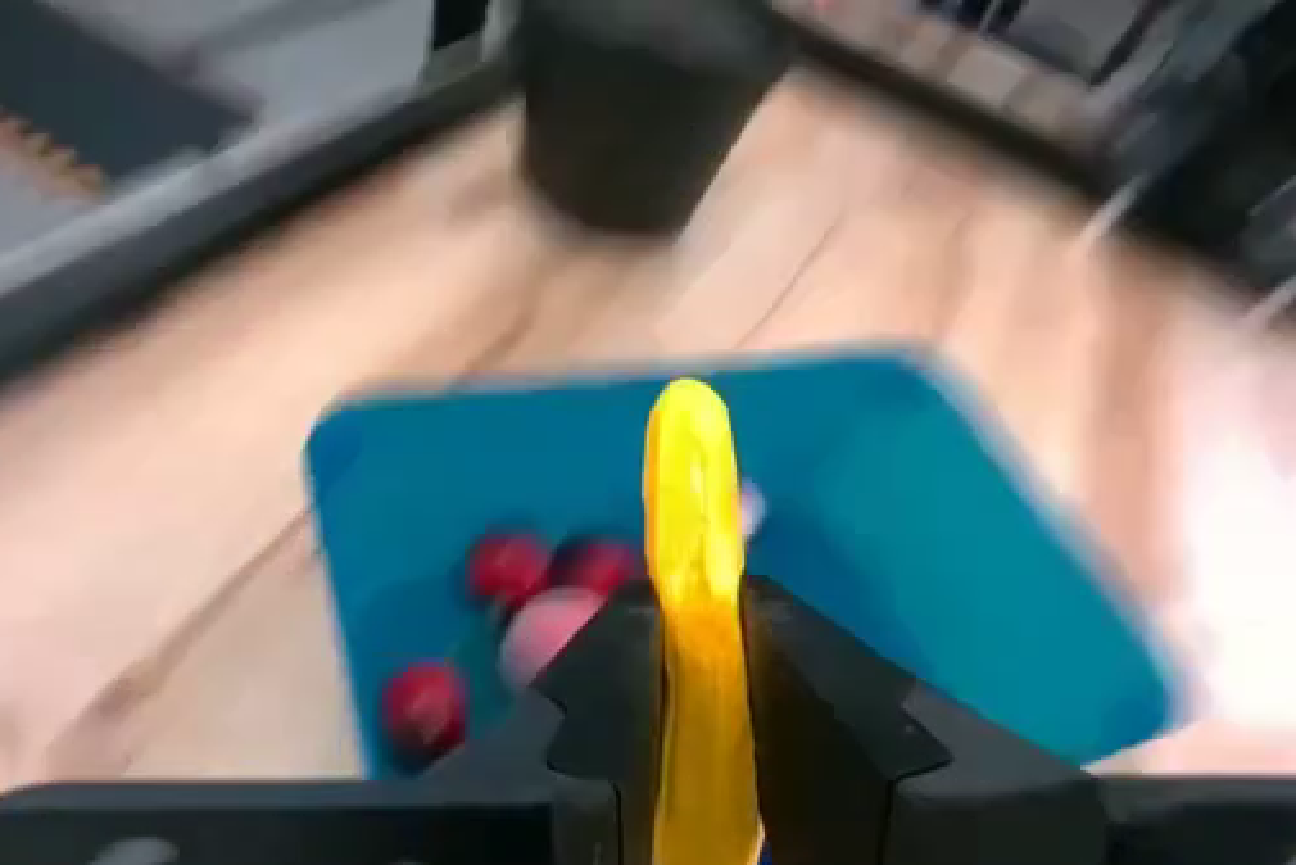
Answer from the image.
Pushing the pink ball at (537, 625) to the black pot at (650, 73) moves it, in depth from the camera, farther
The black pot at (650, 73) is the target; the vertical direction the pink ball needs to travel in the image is up.
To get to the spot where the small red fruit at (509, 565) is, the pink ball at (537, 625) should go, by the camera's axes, 1.0cm left, 1.2cm up and 2.4cm forward.
